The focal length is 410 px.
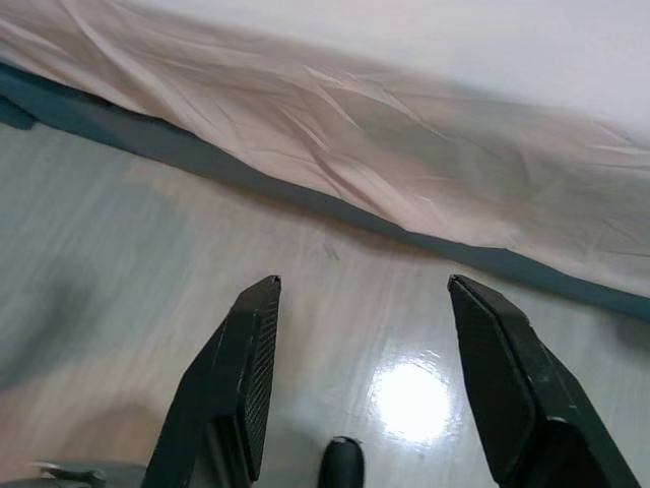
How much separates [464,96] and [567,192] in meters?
0.125

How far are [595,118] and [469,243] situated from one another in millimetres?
214

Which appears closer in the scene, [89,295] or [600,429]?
[600,429]

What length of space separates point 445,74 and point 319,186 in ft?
0.754

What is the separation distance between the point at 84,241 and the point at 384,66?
70.3 centimetres

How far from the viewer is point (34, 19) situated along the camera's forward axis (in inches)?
16.27

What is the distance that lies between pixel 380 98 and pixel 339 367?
467 millimetres

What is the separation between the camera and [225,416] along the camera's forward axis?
0.066 meters

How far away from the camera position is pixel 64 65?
47.3cm

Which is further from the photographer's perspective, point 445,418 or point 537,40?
point 445,418

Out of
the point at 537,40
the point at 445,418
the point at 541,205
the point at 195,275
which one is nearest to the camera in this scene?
the point at 537,40

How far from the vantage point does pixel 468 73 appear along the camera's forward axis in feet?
0.963

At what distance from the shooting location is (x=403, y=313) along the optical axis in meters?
0.688

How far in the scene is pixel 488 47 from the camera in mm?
296

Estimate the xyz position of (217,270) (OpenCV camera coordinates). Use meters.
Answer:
(-0.193, 0.052, 0.727)

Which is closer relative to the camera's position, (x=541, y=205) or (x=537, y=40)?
(x=537, y=40)

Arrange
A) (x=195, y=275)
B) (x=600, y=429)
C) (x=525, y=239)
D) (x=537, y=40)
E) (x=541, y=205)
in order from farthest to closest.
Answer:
(x=195, y=275)
(x=525, y=239)
(x=541, y=205)
(x=537, y=40)
(x=600, y=429)

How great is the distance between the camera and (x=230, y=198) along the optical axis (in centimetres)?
77.0

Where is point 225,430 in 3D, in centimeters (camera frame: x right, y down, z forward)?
(-1.7, 3.1, 6.8)

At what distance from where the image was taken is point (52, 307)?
29.56 inches

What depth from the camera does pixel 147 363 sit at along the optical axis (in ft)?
2.263

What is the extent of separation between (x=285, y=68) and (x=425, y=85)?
4.54 inches

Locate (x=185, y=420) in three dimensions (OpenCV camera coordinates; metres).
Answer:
(-0.023, 0.029, 0.066)
